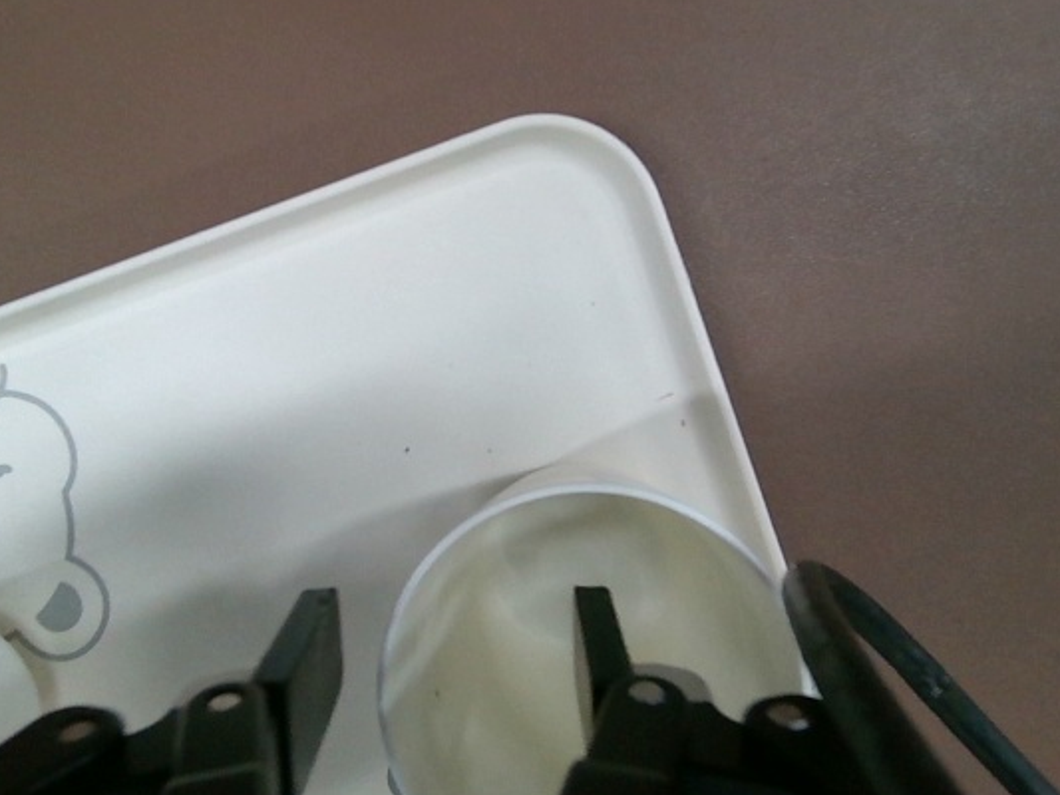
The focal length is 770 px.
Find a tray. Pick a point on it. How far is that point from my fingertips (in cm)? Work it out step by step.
Where the fingertips would meet: pixel (453, 623), depth ≈ 16.4 cm
Tray: pixel (249, 414), depth ≈ 22.4 cm
Ahead = object depth - fingertip depth = 22.4 - 16.4 = 6.0 cm
Right of the fingertips ≈ -6.3 cm
Down from the fingertips ≈ -3.9 cm
Total distance = √(ahead² + right² + down²) = √(6.0² + (-6.3)² + (-3.9)²) = 9.5 cm
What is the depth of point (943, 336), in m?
0.216
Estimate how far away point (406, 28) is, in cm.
22.4
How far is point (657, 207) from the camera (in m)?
0.210
